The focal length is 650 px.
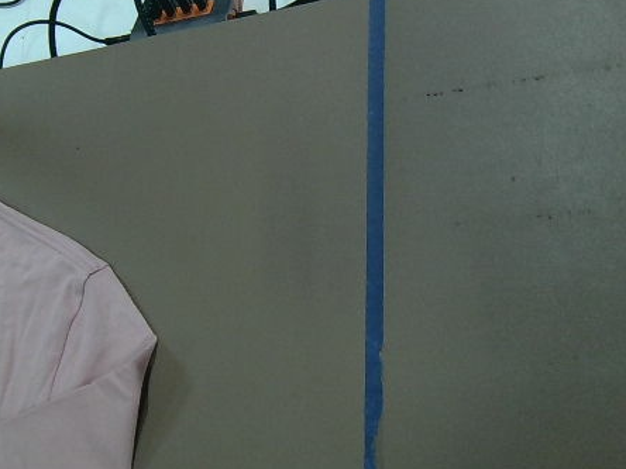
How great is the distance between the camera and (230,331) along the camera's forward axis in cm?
38.3

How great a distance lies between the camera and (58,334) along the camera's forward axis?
0.42 m

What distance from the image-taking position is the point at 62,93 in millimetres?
483

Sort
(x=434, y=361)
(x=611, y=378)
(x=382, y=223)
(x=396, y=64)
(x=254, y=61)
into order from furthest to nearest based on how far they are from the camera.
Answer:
(x=254, y=61), (x=396, y=64), (x=382, y=223), (x=434, y=361), (x=611, y=378)

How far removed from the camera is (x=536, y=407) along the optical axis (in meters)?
0.32

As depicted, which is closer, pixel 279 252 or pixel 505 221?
pixel 505 221

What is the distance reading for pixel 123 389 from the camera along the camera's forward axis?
15.23 inches

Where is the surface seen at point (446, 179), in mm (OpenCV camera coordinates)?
(74, -31, 366)

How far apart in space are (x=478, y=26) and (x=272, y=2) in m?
0.18

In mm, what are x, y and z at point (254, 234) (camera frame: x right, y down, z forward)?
(-36, 0, 396)

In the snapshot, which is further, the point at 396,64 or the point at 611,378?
the point at 396,64

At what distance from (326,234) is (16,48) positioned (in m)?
0.45

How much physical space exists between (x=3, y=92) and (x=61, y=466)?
287 mm

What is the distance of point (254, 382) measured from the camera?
0.37 metres

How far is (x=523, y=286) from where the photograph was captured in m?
0.33

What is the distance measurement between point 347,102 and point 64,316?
0.23m

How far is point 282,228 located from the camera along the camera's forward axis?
1.283 ft

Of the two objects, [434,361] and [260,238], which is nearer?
[434,361]

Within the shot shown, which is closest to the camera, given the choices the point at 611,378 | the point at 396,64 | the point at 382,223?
the point at 611,378

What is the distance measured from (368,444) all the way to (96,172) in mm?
262

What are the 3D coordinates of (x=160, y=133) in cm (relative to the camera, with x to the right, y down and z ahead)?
(-10.3, -6.8, 44.3)

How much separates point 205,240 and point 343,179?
95 mm

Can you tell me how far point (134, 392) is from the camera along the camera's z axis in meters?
0.38
